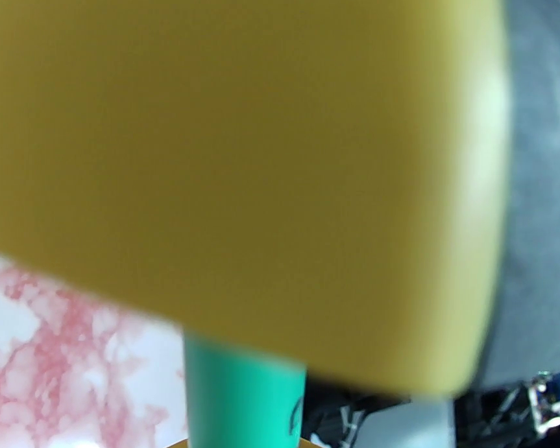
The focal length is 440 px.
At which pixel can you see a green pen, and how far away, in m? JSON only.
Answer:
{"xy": [243, 399], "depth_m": 0.044}

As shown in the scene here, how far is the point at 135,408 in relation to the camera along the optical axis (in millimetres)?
270

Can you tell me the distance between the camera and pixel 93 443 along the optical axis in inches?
9.08

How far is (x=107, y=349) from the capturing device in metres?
0.277

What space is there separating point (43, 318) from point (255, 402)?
25.2cm

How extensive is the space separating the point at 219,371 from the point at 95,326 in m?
0.268

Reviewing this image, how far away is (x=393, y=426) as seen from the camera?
1.901ft

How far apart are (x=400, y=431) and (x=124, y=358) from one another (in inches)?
18.85

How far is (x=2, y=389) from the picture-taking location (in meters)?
0.199

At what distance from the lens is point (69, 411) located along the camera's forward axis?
0.228 m

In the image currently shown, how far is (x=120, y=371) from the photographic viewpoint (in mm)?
277

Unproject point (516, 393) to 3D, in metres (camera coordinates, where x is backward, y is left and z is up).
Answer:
(-2.855, -1.894, -1.293)

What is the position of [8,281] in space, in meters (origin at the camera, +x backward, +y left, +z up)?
(-0.234, 0.170, -0.035)

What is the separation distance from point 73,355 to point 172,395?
3.39 inches

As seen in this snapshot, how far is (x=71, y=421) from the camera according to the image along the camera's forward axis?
0.226m
